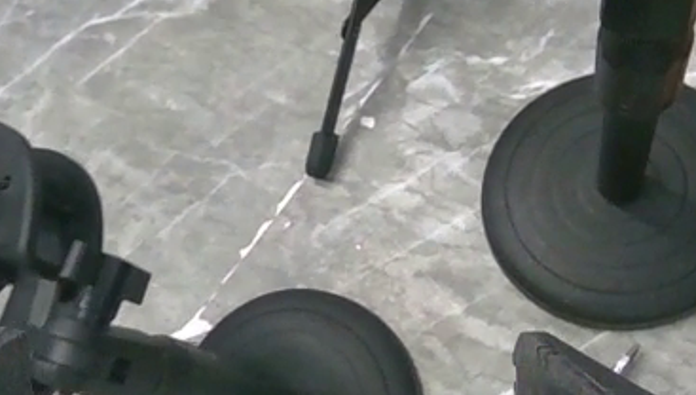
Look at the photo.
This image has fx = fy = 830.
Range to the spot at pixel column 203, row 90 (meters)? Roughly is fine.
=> 0.42 m.
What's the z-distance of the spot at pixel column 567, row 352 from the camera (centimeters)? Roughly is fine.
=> 13 cm.
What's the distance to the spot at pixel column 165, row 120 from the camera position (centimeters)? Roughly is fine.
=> 42 cm.
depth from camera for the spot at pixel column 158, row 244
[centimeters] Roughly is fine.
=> 40 cm.
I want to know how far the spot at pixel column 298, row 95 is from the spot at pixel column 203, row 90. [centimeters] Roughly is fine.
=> 5 cm.
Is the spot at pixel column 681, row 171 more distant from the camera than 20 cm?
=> Yes.
